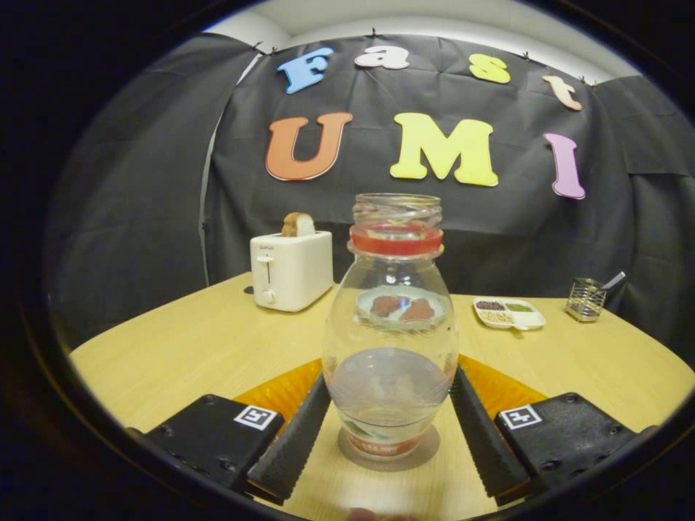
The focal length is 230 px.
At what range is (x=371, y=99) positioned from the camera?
0.654 m

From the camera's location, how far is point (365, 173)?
2.251 ft

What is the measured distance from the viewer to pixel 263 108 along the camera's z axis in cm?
71.9

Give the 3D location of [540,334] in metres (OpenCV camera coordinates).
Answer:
(0.363, 0.168, 0.311)

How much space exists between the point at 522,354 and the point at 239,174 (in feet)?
3.262

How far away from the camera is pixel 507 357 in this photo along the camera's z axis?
10.30 inches

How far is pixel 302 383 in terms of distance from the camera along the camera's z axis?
103 millimetres

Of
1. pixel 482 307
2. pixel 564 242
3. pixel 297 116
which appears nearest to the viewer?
pixel 482 307

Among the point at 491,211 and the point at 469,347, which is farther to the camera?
the point at 491,211

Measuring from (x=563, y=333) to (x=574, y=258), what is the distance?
1.565 ft

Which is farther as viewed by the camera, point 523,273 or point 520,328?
point 523,273

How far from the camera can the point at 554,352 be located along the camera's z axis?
242 millimetres

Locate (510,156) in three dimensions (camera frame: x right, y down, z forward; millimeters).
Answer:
(520, -411, 561)

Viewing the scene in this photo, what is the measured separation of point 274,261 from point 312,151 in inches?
19.64

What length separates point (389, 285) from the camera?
0.266 ft

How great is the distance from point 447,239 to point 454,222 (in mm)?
66

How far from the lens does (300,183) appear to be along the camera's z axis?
0.726 meters
